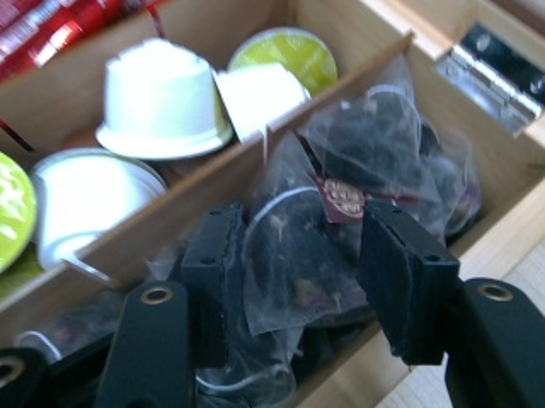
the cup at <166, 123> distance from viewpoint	13.0 cm
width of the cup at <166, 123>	4.1 cm
